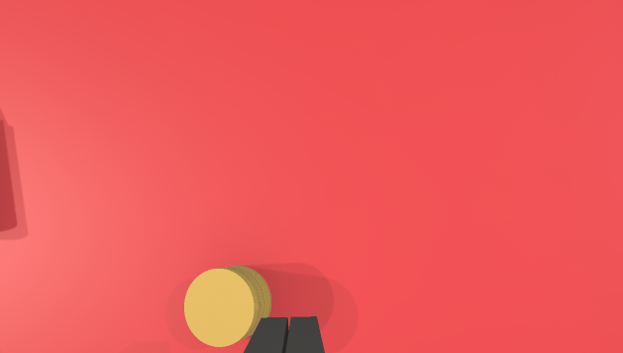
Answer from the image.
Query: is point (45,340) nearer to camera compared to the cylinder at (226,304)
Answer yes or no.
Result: No.
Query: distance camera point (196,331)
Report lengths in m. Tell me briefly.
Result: Close to 0.225 m.
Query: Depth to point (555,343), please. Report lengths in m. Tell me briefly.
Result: 0.203 m, roughly.
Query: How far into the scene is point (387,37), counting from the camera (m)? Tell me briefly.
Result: 0.238 m from the camera.
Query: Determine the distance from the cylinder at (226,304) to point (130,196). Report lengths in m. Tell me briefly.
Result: Around 0.087 m, point to point.
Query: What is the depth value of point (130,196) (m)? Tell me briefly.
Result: Point (130,196) sits about 0.267 m away.
